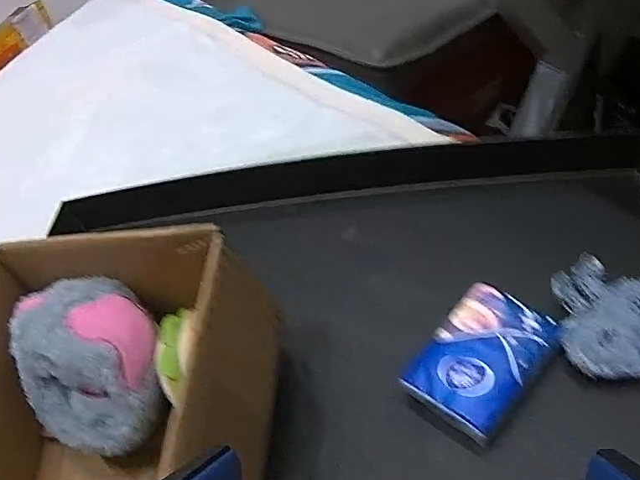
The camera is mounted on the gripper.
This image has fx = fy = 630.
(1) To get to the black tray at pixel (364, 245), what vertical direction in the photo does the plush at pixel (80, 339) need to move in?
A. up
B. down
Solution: A.
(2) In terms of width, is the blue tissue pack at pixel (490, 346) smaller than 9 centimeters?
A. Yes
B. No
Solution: A.
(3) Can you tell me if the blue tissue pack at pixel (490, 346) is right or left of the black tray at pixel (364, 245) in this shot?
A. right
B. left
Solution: A.
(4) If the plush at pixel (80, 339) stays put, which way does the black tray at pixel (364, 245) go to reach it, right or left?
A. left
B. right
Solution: A.
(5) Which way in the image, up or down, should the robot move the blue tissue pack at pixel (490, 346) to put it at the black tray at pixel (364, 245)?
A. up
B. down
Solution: A.
